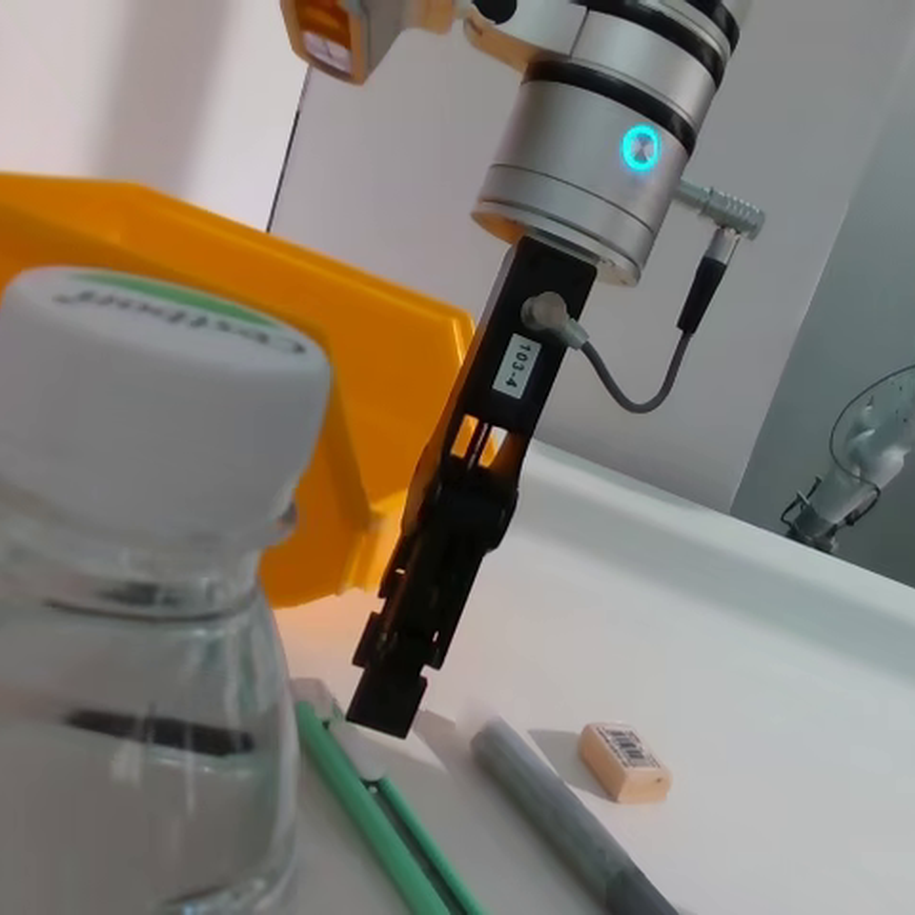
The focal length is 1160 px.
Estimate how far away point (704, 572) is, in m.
0.68
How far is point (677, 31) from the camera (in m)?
0.33
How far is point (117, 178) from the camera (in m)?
0.67
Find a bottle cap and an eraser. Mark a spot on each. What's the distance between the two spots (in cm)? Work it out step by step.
Bottle cap: pixel (161, 408), depth ≈ 10.6 cm
Eraser: pixel (622, 763), depth ≈ 41.0 cm
Difference in the image plane ≈ 12.1 cm
Depth difference = 41.0 - 10.6 = 30.4 cm
Distance = sqrt(difference in the image plane^2 + depth difference^2) = sqrt(12.1^2 + 30.4^2) = 32.7 cm
